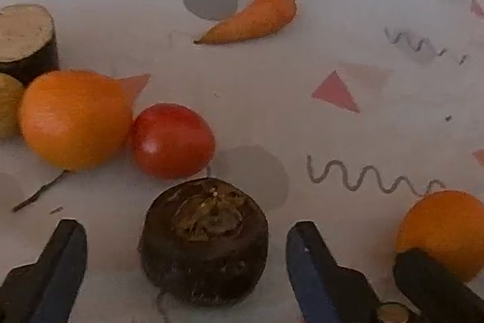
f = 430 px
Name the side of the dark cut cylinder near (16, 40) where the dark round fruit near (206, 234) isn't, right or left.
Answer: Left.
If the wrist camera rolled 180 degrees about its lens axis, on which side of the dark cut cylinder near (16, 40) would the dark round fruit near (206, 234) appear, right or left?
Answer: Left.
